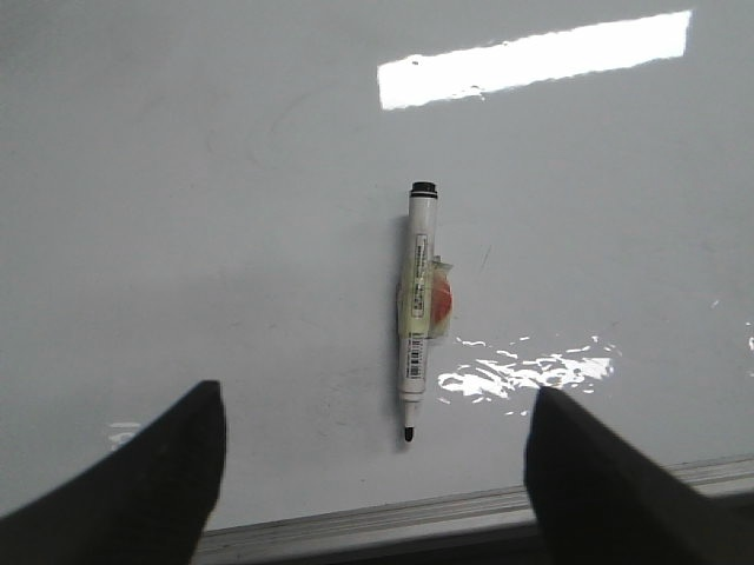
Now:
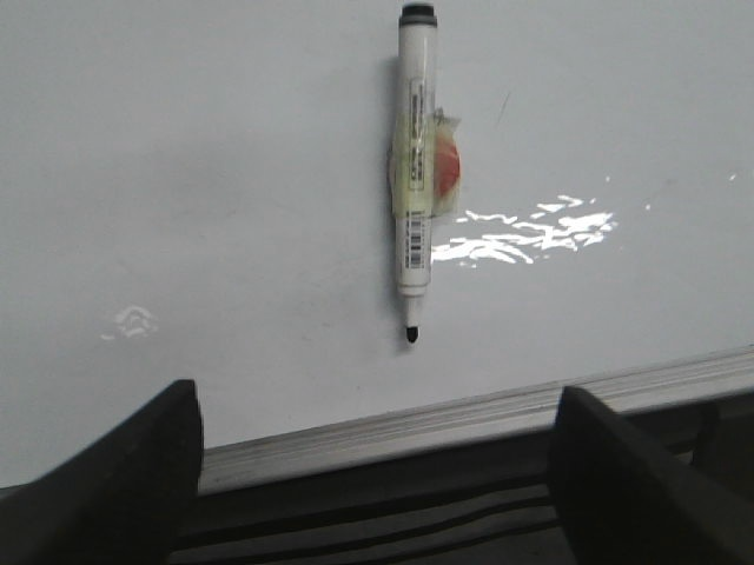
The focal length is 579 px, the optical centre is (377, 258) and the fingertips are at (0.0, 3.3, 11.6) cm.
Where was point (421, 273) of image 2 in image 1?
[418, 382]
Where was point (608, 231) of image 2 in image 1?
[568, 359]
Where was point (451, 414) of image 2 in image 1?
[439, 509]
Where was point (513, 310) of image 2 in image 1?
[491, 419]
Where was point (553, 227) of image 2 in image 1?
[524, 354]
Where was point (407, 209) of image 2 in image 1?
[409, 331]
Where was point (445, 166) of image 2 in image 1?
[440, 300]
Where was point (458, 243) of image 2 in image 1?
[448, 361]
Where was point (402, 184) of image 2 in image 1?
[406, 311]
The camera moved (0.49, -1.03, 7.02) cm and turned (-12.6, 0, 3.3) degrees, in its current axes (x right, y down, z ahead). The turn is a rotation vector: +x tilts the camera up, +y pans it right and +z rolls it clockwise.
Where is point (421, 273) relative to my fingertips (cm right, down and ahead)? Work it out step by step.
Same point in image 1: (418, 382)
Lens distortion: small
With the camera's turn undone = (418, 382) rotated by (12.6, 0, -3.3) degrees = (420, 250)
Disparity in y = 250 - 273 = -23 px
Pixels from centre = 250 - 258 = -8 px
Depth = (focal length × move down - pixels from centre × move ahead) / disparity = (579 × (-1.03) - (-8) × 7.02) / (-23) = (-596.37 - (-56.16)) / (-23) = -540.21 / (-23) = 23.5 cm
Right of the camera = (x - centre x) × depth / focal length = (421 - 377) × 23.5 / 579 = 1.8 cm
Down from the camera = (y - centre y) × depth / focal length = (273 - 258) × 23.5 / 579 = 0.6 cm
From the fingertips = (right, down, depth) - fingertips = (1.8, 0.6, 23.5) - (0.0, 3.3, 11.6) = (1.8, -2.7, 11.9) cm
Between the fingers? no
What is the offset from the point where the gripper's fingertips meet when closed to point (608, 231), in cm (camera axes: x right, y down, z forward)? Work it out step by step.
Same point in image 1: (568, 359)
Lens distortion: small
With the camera's turn undone = (568, 359) rotated by (12.6, 0, -3.3) degrees = (568, 220)
Disparity in x = 568 - 608 = -40 px
Pixels from centre = 568 - 377 = 191 px
Depth = (focal length × move right - pixels from centre × move ahead) / disparity = (579 × 0.49 - 191 × 7.02) / (-40) = (283.71 - 1340.82) / (-40) = -1057.11 / (-40) = 26.4 cm
Right of the camera = (x - centre x) × depth / focal length = (608 - 377) × 26.4 / 579 = 10.5 cm
Down from the camera = (y - centre y) × depth / focal length = (231 - 258) × 26.4 / 579 = -1.2 cm
From the fingertips = (right, down, depth) - fingertips = (10.5, -1.2, 26.4) - (0.0, 3.3, 11.6) = (10.5, -4.5, 14.8) cm
Between the fingers? no
